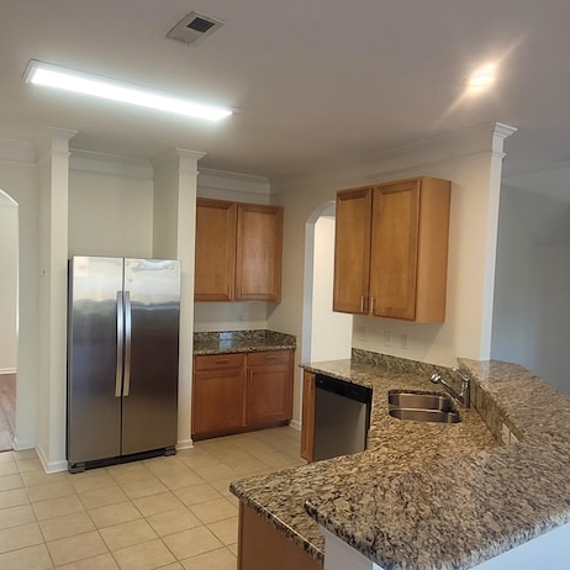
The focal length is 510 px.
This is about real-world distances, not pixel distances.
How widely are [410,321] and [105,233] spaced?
116 inches

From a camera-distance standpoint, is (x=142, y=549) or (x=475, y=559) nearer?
(x=475, y=559)

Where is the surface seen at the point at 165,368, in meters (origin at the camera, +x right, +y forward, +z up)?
(-1.03, 4.43, -0.72)

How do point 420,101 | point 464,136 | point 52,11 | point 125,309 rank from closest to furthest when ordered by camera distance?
point 52,11 → point 420,101 → point 464,136 → point 125,309

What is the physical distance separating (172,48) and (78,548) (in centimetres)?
278

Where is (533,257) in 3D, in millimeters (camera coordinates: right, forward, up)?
(2920, 5916, 325)

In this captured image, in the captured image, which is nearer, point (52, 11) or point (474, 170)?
point (52, 11)

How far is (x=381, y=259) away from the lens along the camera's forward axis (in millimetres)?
3815

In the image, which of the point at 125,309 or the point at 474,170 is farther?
the point at 125,309

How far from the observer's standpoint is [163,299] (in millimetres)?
4378

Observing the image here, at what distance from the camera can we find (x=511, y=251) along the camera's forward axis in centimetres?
572

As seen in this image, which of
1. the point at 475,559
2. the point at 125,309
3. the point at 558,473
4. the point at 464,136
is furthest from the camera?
the point at 125,309

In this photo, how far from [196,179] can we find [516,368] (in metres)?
3.24

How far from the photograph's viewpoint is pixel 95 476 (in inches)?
159

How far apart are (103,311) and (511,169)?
378 centimetres

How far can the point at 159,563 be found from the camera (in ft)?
9.36

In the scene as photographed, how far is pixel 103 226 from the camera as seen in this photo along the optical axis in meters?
4.80

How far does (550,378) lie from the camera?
5952 mm

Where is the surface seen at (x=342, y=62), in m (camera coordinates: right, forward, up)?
(0.27, 2.37, 1.04)

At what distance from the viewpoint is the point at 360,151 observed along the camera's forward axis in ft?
13.6

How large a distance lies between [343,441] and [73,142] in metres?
3.24

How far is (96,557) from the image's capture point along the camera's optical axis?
2.90m

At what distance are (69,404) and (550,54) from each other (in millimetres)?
3962
